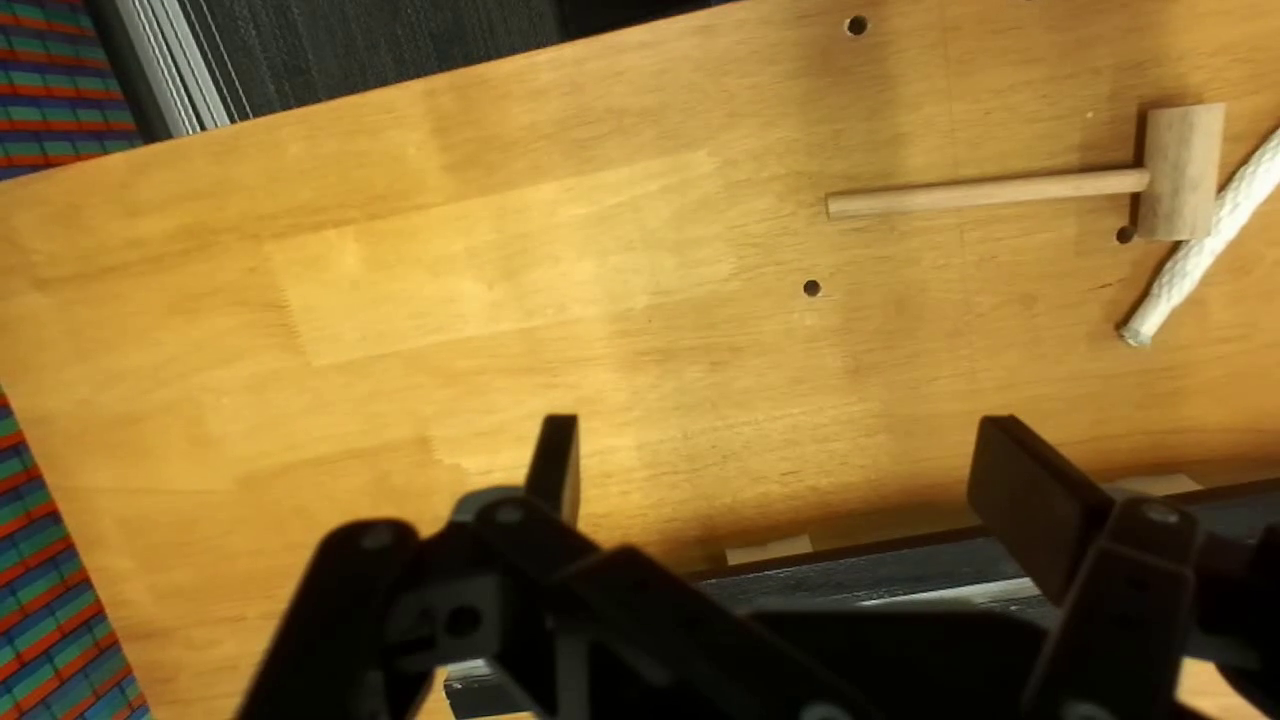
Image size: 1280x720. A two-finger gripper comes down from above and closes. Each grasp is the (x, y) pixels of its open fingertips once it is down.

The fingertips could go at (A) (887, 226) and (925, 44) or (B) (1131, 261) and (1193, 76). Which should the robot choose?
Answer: B

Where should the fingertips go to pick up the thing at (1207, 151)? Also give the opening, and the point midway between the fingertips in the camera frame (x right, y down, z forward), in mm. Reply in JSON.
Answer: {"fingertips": [[1082, 238], [1089, 124]], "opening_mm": 56, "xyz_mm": [223, -92, 371]}

